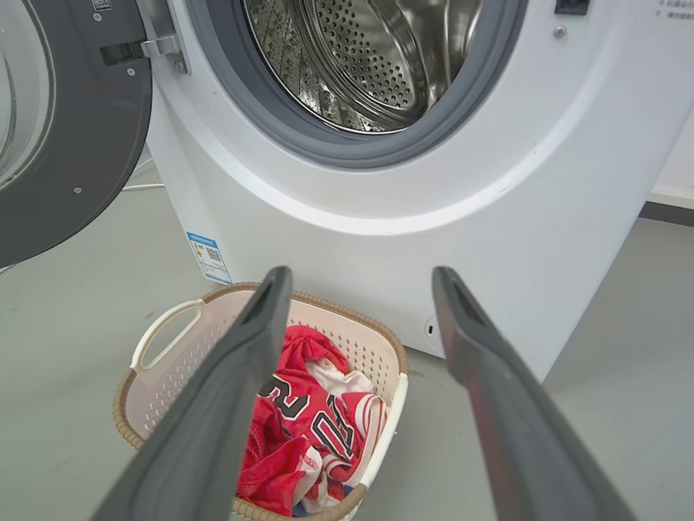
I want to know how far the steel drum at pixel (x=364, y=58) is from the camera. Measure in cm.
67.6cm.
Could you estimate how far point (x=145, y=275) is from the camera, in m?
0.777m.
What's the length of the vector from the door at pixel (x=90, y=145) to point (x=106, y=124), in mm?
30mm.
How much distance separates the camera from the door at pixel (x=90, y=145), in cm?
40.1cm.
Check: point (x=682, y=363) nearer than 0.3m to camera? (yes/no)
No.
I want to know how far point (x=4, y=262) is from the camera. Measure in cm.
41.3cm.
